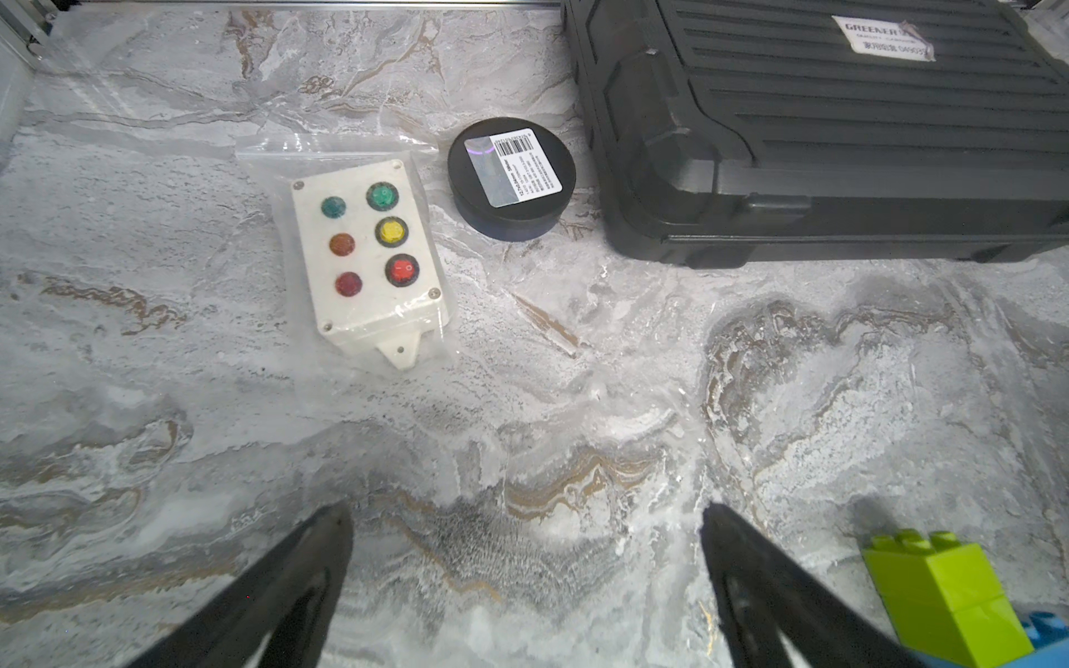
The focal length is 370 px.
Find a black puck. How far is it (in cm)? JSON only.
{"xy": [510, 161], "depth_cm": 24.2}
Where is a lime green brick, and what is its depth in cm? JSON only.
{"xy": [941, 574], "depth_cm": 16.3}
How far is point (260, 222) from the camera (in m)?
0.23
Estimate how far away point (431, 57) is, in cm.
30.6
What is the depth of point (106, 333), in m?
0.19
